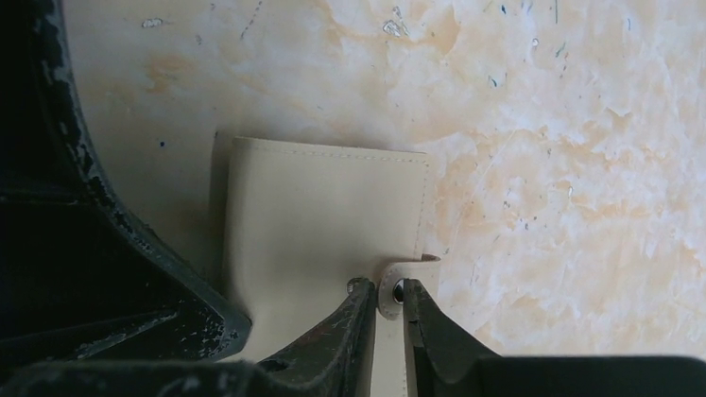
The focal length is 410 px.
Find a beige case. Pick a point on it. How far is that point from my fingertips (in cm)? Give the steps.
Where the fingertips would meet: at (390, 286), depth ≈ 14.9 cm
Beige case: at (329, 202), depth ≈ 13.9 cm
Ahead = object depth − fingertip depth = 13.9 − 14.9 = -1.0 cm
Right of the fingertips ≈ -2.0 cm
Down from the fingertips ≈ -3.0 cm
Distance = √(ahead² + right² + down²) = √((-1.0)² + (-2.0)² + (-3.0)²) = 3.7 cm
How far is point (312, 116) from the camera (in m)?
0.155
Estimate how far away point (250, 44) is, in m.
0.141
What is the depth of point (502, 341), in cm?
22.8
